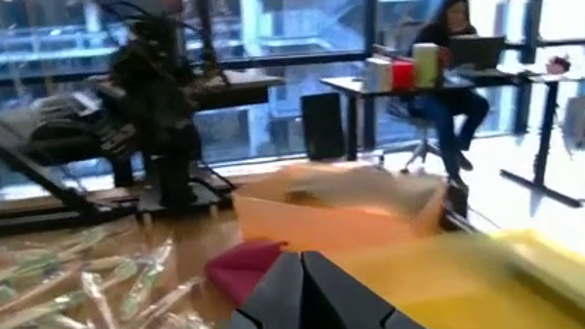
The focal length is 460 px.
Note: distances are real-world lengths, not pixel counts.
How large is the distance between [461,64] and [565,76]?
638 mm

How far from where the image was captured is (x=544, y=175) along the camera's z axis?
3.465m

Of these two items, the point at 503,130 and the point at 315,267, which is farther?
the point at 503,130

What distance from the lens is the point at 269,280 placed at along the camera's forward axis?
0.278 ft

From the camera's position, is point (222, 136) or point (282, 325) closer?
point (282, 325)

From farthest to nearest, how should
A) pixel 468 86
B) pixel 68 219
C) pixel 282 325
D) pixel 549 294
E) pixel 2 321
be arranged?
pixel 468 86, pixel 68 219, pixel 549 294, pixel 2 321, pixel 282 325

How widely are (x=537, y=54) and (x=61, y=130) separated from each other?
4543 millimetres

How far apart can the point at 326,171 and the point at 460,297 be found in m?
0.335

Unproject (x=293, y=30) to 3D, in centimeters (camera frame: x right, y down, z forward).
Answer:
(0.5, -110.1, 383.3)

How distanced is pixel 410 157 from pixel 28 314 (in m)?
3.674

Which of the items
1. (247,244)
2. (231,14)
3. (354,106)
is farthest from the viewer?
(231,14)

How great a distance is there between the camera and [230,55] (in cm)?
377.0

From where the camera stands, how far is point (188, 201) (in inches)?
28.77

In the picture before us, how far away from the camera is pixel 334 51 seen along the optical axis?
3.954 m

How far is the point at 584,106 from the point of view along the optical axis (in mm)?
4587

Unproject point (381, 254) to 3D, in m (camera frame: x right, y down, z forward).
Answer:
(0.089, 0.091, 0.461)

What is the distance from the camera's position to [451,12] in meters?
3.086

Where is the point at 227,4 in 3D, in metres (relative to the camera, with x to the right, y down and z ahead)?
(-0.518, -1.255, 3.641)

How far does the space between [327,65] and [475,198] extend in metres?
1.610

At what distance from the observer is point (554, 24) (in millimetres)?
4442

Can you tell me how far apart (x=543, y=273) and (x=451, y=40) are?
255.7 centimetres

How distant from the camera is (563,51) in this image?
4550 mm

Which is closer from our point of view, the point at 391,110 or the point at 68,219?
the point at 68,219
